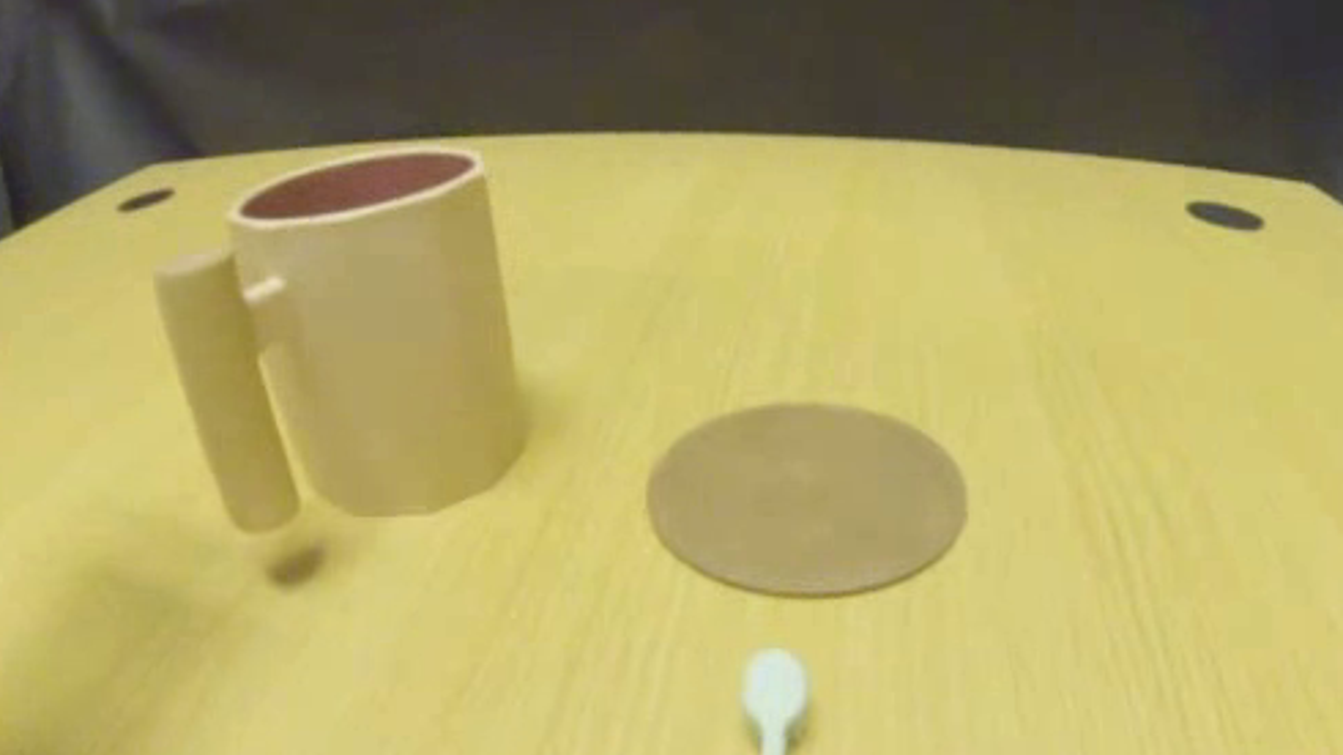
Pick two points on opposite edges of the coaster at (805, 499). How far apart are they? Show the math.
Physical size ≈ 9.3 cm
Edges: (646, 500), (966, 500)
Size in pixels = 966 - 646 = 320 px
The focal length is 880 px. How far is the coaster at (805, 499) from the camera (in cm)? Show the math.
Depth = focal length × physical size / size in pixels = 880 × 9.3 / 320 = 25.6 cm
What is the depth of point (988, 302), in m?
0.380
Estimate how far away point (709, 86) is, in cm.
63.3
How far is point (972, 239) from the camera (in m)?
0.450
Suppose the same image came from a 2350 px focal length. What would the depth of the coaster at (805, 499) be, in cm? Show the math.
Depth = focal length × physical size / size in pixels = 2350 × 9.3 / 320 = 68.3 cm
